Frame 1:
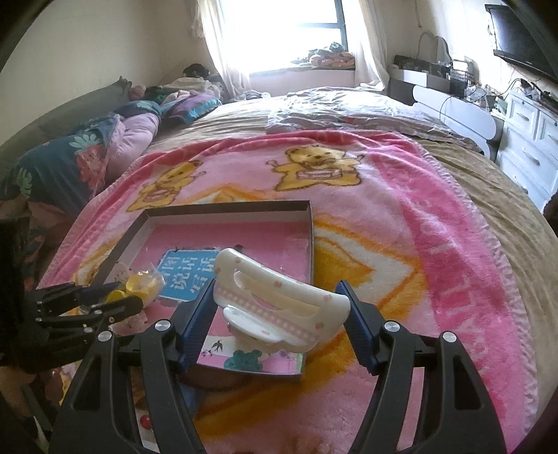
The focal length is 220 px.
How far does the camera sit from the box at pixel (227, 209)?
32.7 centimeters
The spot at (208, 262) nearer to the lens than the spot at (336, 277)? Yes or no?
no
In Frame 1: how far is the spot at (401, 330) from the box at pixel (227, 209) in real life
29.8 centimeters
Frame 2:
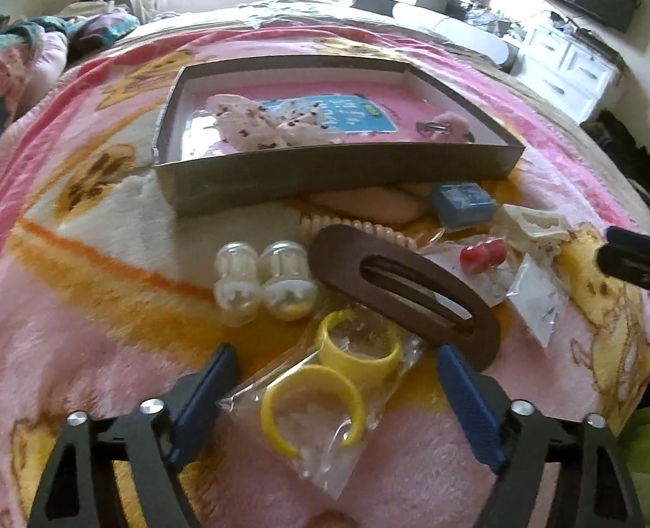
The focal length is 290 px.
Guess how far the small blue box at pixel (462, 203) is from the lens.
16.9 centimeters
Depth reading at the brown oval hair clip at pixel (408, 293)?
12.4 centimeters
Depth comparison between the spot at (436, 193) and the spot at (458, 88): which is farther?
the spot at (458, 88)
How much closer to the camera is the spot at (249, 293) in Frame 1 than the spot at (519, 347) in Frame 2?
2.8 centimeters
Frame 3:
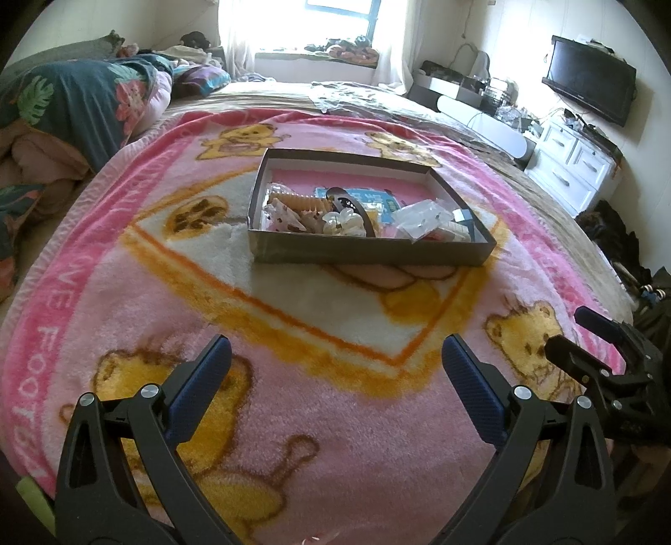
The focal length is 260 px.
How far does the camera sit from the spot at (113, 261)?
22.5 centimeters
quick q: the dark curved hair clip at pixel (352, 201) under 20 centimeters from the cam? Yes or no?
no
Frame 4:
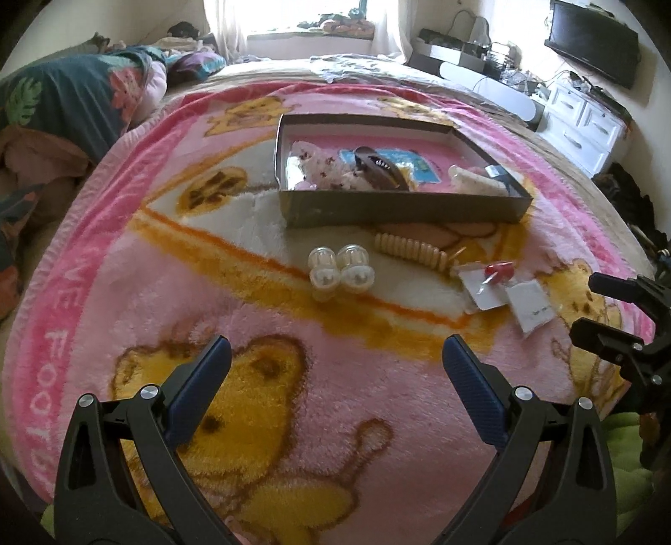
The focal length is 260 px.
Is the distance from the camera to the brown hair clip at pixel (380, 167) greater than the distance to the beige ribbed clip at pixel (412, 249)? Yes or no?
yes
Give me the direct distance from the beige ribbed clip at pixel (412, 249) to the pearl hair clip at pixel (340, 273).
7.2 centimeters
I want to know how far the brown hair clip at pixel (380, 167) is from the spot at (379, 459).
26.0 centimeters
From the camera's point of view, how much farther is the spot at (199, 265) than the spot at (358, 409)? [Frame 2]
4.8 centimeters
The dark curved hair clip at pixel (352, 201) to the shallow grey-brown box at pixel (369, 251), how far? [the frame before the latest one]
7.9 centimeters
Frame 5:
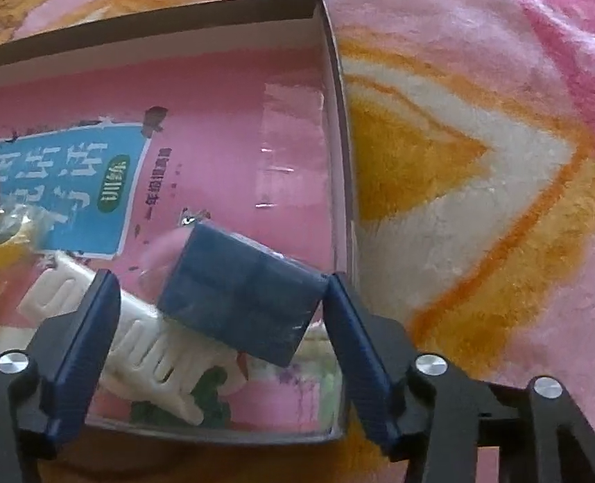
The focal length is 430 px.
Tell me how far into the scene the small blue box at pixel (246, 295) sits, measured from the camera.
11.9 centimeters
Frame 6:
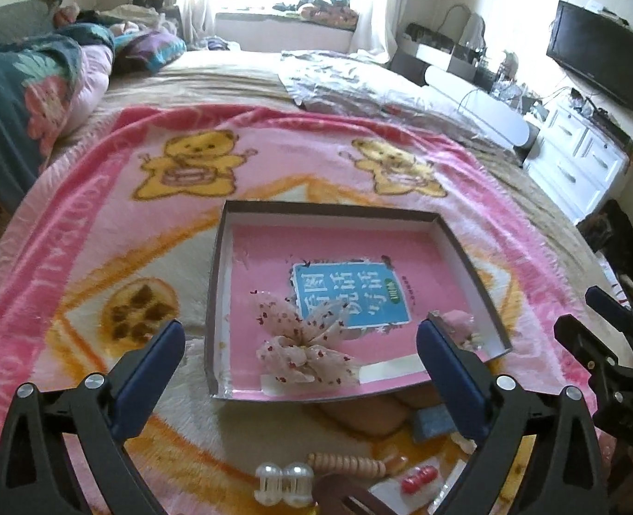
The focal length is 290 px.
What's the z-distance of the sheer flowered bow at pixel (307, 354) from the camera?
22.4 centimeters
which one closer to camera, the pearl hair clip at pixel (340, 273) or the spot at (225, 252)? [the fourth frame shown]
the pearl hair clip at pixel (340, 273)
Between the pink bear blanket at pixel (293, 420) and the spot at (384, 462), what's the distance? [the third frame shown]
6.9 centimeters
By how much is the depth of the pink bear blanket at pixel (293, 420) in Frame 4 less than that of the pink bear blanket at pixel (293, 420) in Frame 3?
2.4 centimeters
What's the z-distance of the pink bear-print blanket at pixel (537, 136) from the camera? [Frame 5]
19.3 centimeters
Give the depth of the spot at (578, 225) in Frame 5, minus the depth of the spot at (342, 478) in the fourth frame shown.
6.1 centimeters
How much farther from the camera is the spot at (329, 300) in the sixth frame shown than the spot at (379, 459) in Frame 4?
17.2 centimeters
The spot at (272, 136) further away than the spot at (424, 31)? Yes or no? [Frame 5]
no
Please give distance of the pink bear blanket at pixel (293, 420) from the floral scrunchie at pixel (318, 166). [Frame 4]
19.5 centimeters
